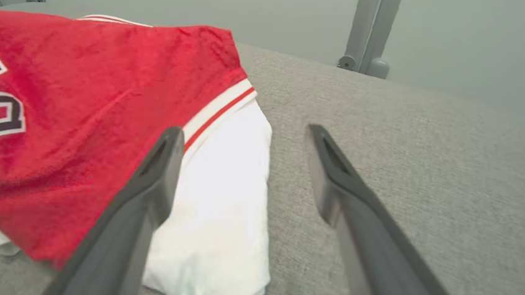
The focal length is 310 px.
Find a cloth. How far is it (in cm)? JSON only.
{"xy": [41, 96], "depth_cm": 15.9}
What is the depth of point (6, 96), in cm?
15.1
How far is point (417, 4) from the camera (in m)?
0.545
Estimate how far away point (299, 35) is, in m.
0.670
